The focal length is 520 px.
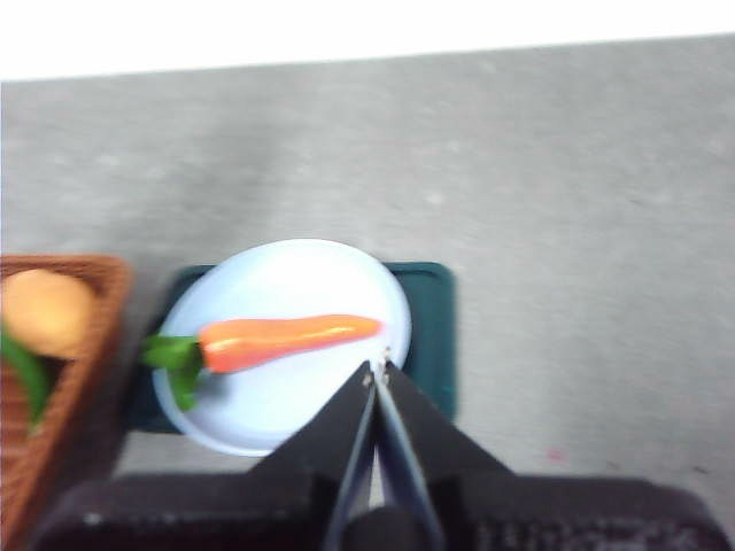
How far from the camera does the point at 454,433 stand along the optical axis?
92 mm

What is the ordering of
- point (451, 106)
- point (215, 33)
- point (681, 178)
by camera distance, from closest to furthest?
point (681, 178)
point (451, 106)
point (215, 33)

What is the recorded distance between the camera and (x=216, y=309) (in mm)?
434

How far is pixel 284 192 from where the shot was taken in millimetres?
543

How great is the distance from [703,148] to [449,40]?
1.054ft

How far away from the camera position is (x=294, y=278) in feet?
1.477

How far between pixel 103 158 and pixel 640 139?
1.954 feet

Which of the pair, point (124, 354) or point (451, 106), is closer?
point (124, 354)

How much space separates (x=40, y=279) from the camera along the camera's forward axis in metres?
0.407

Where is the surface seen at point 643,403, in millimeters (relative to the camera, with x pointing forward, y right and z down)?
(361, 185, 90)

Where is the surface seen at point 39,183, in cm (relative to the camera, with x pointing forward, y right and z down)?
(60.5, -39.2, -10.6)

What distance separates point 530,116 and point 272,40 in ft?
1.139

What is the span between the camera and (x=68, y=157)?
0.628 m

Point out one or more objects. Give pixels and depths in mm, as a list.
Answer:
- basket [86,346]: 374 mm
- potato [46,311]: 395 mm
- plate [288,277]: 451 mm
- tray [431,333]: 412 mm
- carrot [288,335]: 390 mm

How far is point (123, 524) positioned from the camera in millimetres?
52

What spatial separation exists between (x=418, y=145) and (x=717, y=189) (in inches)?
11.23

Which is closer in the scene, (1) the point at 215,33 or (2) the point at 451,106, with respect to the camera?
(2) the point at 451,106

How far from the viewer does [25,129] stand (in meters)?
0.680
